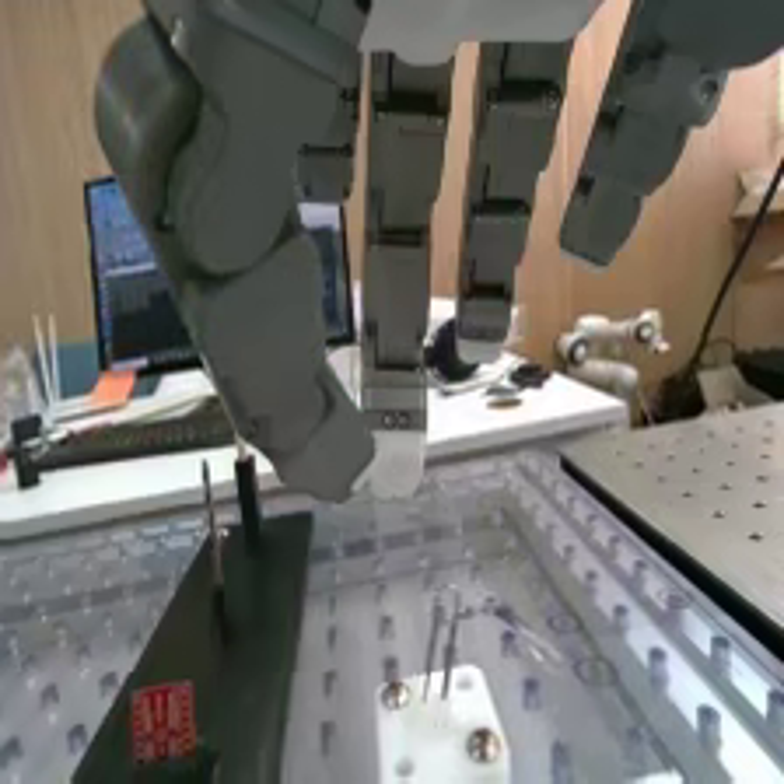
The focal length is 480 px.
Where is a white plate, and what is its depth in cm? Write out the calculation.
Position in the image: (439, 726)
Edge pixels: (380, 729), (499, 723)
Span in pixels = √((499 - 380)² + (729 - 723)²) = 119 px
Real span ≈ 3.9 cm
Depth = focal length · real span / span in pixels = 480 · 3.9 / 119 = 15.7 cm
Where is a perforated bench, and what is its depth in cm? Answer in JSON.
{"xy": [358, 603], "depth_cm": 23.4}
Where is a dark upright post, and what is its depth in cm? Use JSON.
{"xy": [250, 491], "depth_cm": 28.4}
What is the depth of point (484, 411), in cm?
75.4
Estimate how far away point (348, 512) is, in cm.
32.9
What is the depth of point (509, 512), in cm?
29.9
